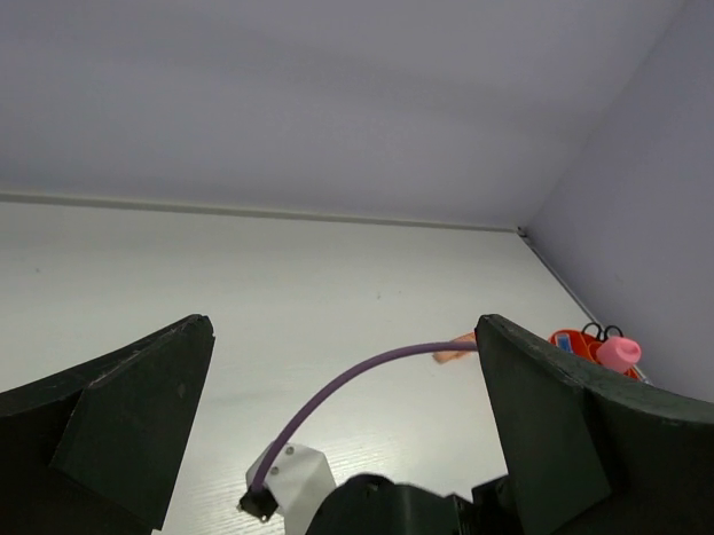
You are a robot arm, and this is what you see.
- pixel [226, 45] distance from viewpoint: 602 mm
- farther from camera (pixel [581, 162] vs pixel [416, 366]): pixel [581, 162]
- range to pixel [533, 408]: 104 mm
